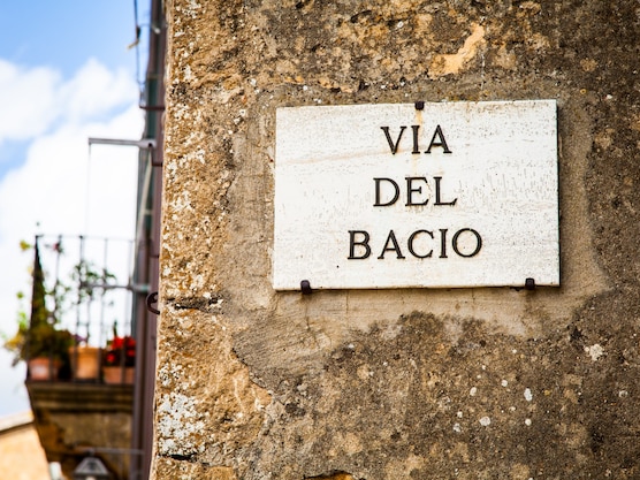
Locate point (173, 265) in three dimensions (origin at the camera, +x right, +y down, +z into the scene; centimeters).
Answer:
(-39, 7, 296)

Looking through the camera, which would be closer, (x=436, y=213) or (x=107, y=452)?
(x=436, y=213)

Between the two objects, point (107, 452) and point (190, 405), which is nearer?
point (190, 405)

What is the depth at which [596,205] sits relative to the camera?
2.84 m

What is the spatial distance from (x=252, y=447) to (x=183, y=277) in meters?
0.48

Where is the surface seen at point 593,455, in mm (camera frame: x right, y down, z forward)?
(677, 533, 2717)

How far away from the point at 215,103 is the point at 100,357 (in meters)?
5.97

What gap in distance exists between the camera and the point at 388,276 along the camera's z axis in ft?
9.39

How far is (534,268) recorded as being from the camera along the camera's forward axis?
282cm

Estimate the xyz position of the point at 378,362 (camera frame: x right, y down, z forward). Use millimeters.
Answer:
(150, 316, 2848)

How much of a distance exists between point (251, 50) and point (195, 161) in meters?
0.36

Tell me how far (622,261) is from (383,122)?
28.4 inches

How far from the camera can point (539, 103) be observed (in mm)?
2904

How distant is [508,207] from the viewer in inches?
112

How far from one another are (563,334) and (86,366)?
6519 millimetres

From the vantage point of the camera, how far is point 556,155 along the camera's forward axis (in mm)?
2870

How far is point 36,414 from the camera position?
8941 mm

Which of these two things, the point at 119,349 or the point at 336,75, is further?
the point at 119,349

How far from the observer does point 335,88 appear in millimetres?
3011

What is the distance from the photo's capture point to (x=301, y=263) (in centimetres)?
291

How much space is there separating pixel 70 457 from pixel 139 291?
5.59ft
